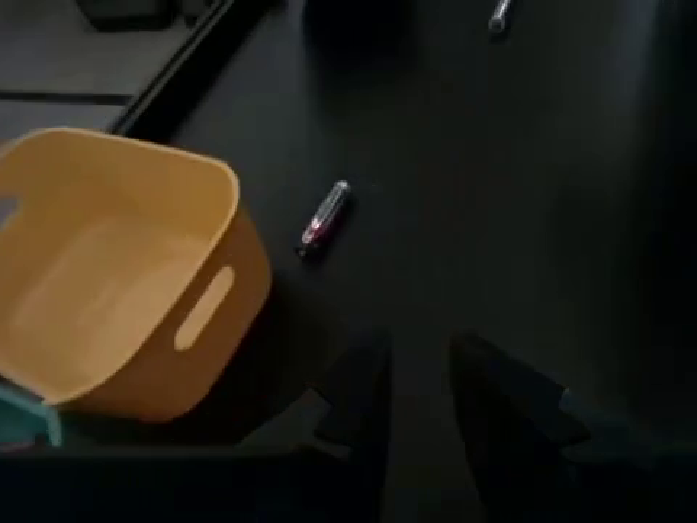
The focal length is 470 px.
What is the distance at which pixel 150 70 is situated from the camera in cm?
210.4

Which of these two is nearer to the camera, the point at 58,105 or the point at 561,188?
the point at 561,188

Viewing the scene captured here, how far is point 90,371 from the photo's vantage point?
22.6cm

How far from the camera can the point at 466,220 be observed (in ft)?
0.713

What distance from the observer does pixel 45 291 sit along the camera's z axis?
26.0 cm

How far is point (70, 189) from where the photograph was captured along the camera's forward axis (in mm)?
263

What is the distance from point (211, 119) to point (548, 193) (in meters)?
0.223

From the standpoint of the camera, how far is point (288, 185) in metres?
0.264

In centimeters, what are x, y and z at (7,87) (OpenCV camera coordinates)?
(-164.9, -84.2, 236.4)

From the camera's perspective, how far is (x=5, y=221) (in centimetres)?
24.9

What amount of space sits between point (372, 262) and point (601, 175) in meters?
0.114

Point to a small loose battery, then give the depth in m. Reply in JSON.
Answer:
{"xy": [324, 218], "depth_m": 0.230}

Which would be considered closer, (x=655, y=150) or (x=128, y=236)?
(x=655, y=150)

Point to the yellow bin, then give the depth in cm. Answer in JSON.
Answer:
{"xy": [80, 284], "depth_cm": 25.8}

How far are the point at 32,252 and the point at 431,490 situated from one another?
0.770 ft

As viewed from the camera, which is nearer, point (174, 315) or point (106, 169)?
point (174, 315)

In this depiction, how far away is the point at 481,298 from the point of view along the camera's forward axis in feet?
0.633

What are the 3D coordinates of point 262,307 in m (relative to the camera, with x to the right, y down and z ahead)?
(-0.040, 0.021, 0.222)

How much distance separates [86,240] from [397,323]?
0.189m
